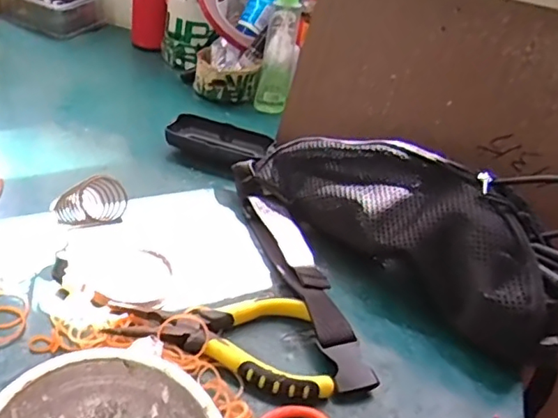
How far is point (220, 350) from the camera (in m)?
0.37
